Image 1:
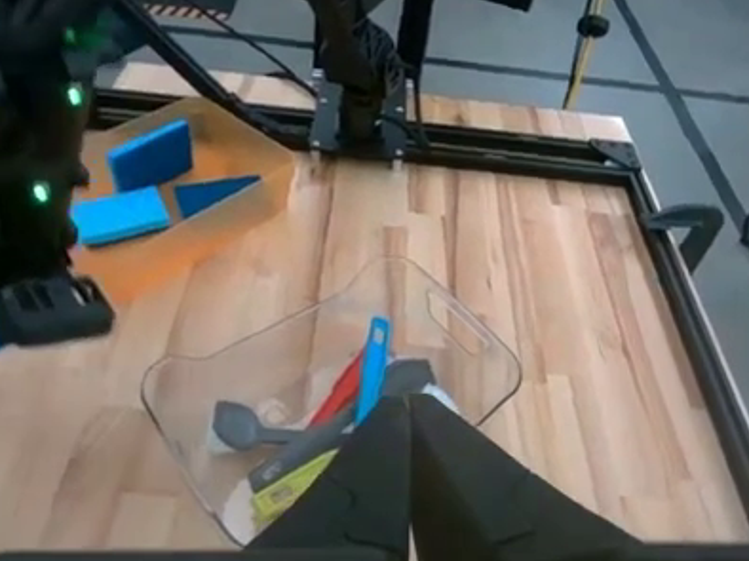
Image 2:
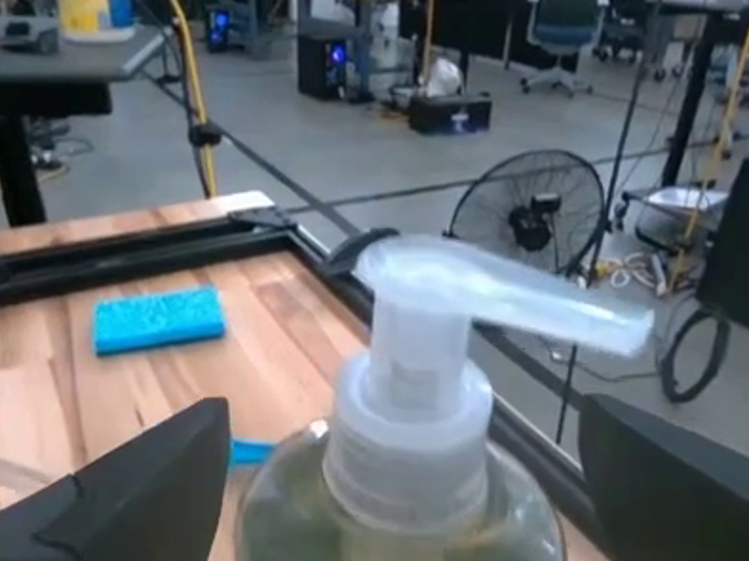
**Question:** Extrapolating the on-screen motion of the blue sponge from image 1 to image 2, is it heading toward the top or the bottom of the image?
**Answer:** the bottom

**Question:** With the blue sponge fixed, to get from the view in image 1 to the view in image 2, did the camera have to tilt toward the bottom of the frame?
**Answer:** no

